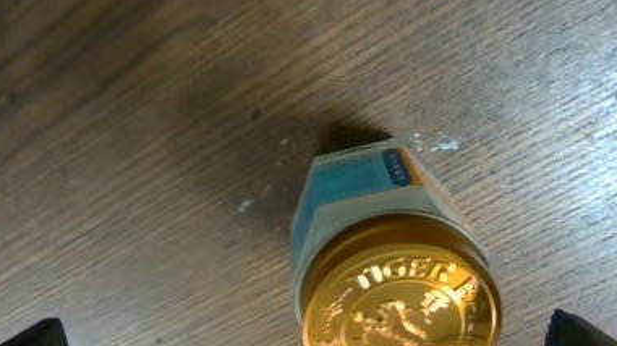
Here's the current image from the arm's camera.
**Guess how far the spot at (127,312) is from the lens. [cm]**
16.1 centimeters

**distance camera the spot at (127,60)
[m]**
0.129 meters

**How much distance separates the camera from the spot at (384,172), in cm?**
11.9 centimeters

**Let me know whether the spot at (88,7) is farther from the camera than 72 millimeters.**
yes

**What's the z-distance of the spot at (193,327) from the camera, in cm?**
16.4 centimeters

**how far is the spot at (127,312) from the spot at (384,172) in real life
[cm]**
9.5 centimeters

